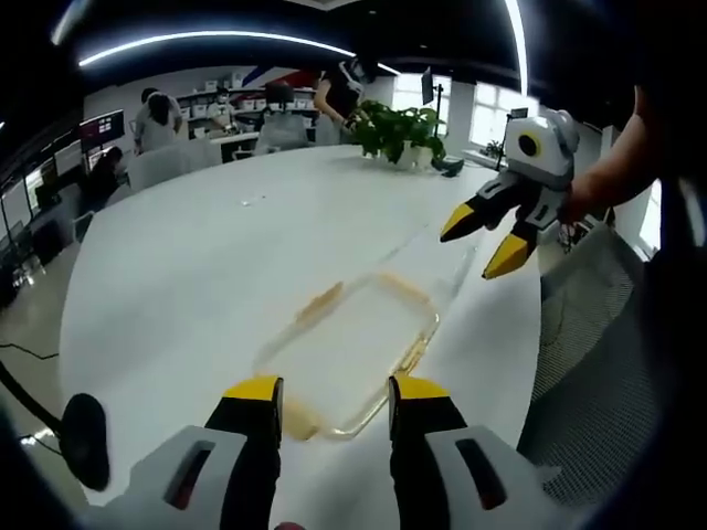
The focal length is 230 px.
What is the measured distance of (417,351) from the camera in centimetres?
21.1

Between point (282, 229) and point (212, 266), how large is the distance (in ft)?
0.466

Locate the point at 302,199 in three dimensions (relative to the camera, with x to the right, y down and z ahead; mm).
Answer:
(-101, -155, 518)

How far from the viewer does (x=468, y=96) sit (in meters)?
3.769

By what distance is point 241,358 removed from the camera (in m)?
0.191

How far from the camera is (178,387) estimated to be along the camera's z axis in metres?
0.152

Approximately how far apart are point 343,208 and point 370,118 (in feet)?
1.656

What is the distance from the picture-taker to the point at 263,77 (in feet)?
12.169

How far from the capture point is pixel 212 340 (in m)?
0.202

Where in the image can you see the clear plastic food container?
(351, 351)

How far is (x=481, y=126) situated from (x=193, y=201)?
571.6cm

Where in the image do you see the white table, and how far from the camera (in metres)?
(199,265), 0.298 metres

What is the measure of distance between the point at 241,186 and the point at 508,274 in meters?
0.694

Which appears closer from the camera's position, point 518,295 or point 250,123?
point 518,295

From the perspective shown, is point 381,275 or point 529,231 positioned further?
point 381,275

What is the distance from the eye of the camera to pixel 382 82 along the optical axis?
14.835ft

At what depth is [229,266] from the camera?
0.988 ft

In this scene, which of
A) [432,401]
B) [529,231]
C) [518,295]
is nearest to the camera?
[432,401]

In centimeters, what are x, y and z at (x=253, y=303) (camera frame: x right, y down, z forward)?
(-10.5, 4.1, 25.0)
